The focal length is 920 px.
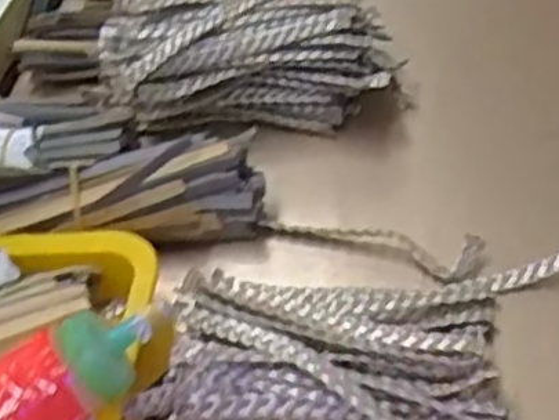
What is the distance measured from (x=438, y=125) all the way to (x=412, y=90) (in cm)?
3.7

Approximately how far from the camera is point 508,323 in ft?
1.725

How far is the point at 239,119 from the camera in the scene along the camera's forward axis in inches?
26.79

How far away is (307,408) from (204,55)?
0.267 meters

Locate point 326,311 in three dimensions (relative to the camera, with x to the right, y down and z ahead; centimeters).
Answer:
(2.7, 5.7, 52.3)

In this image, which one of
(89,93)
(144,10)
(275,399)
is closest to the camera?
(275,399)

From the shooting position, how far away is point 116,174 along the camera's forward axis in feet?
1.977

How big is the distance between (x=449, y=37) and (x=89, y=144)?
395mm

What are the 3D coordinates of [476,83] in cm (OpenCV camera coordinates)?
(18.9, -12.1, 86.5)

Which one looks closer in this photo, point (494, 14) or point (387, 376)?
point (387, 376)

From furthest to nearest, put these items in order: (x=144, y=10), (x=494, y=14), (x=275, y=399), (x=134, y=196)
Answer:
(x=494, y=14), (x=144, y=10), (x=134, y=196), (x=275, y=399)

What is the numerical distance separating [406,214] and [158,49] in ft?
0.667

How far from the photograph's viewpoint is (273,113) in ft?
2.190

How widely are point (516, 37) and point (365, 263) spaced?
0.393 m

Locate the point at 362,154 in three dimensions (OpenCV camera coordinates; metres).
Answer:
(0.059, -0.040, 0.655)

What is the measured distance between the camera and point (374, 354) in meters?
0.489

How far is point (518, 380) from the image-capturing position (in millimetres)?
495

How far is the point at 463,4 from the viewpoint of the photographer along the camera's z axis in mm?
868

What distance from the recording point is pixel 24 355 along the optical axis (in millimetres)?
453

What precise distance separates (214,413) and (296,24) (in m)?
0.283

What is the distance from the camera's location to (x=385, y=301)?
0.525 meters

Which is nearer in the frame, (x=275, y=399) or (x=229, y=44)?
(x=275, y=399)
